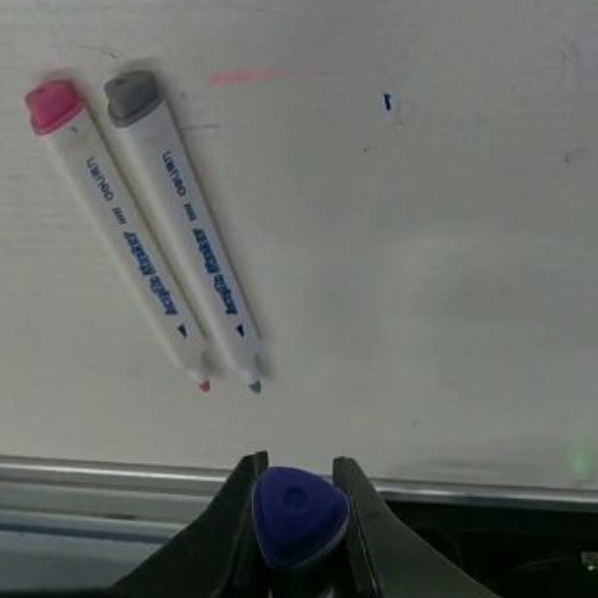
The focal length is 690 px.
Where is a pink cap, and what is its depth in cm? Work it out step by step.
Location: (55, 102)
Endpoints: (30, 116), (77, 93)
Size in the image = sqrt((77 - 30)^2 + (116 - 93)^2) = 52 px
Physical size: about 1.2 cm
Distance = focal length * physical size / size in the image = 690 * 1.2 / 52 = 15.9 cm
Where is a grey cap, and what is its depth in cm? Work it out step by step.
Location: (132, 93)
Endpoints: (109, 105), (159, 88)
Size in the image = sqrt((159 - 109)^2 + (105 - 88)^2) = 53 px
Physical size: about 1.2 cm
Distance = focal length * physical size / size in the image = 690 * 1.2 / 53 = 15.6 cm
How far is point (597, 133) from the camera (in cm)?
14.9
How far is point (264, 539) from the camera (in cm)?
10.1
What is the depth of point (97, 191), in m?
0.17
